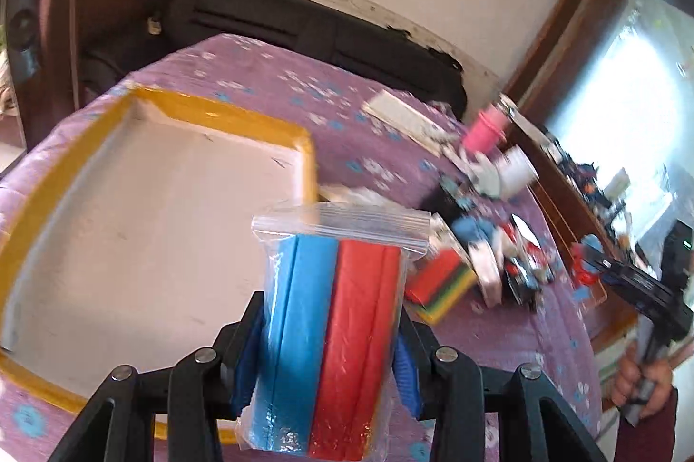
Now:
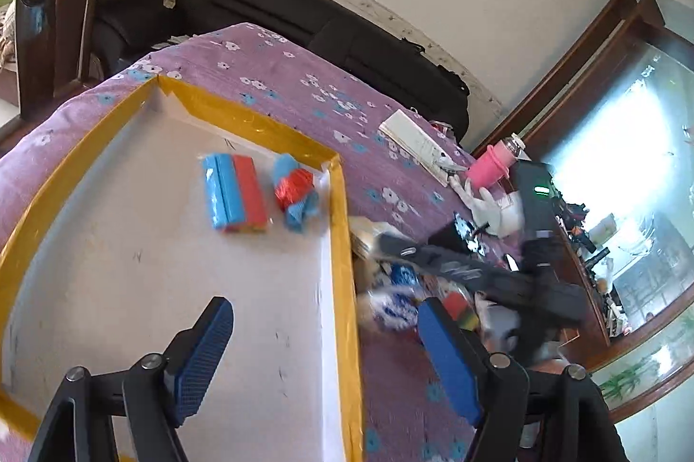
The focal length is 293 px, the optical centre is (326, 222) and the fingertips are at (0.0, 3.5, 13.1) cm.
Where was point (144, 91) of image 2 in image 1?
[125, 103]
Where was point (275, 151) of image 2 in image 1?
[250, 138]
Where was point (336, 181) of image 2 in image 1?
[307, 155]
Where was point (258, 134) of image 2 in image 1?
[232, 125]
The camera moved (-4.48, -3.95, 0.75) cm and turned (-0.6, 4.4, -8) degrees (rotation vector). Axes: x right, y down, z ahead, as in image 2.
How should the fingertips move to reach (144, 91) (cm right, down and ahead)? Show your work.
Match in image 1: (125, 103)
Lens distortion: too large to triangulate
Depth: about 22.7 cm
Right of the camera: about -17.9 cm
Down from the camera: about -12.8 cm
From the fingertips = (right, down, depth) - fingertips = (-17.9, -12.8, 22.7) - (0.0, 3.5, 13.1) = (-17.9, -16.3, 9.6) cm
Between the fingers? no
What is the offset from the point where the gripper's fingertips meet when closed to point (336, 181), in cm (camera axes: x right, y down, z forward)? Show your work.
Match in image 1: (307, 155)
Lens distortion: small
With the camera's turn undone = (307, 155) rotated by (0.6, -4.4, 8) degrees = (294, 148)
Shift in x = 294 - 336 = -42 px
Pixels from centre = 294 - 326 = -32 px
Depth = (focal length * move right - pixels from centre * move ahead) / shift = (293 * (-4.48) - (-32) * 0.75) / (-42) = (-1312.64 - (-24)) / (-42) = -1288.64 / (-42) = 30.7 cm
Right of the camera = (x - centre x) * depth / focal length = (336 - 326) * 30.7 / 293 = 1.0 cm
Down from the camera = (y - centre y) * depth / focal length = (181 - 222) * 30.7 / 293 = -4.3 cm
From the fingertips = (right, down, depth) - fingertips = (1.0, -4.3, 30.7) - (0.0, 3.5, 13.1) = (1.0, -7.8, 17.6) cm
Between the fingers? no
